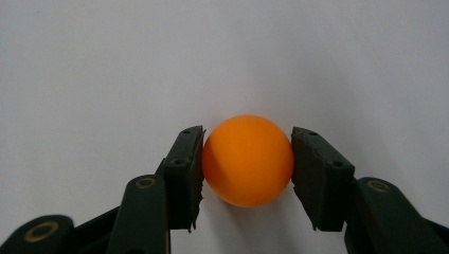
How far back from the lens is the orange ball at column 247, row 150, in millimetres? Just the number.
81
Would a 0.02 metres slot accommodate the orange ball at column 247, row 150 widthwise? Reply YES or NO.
NO
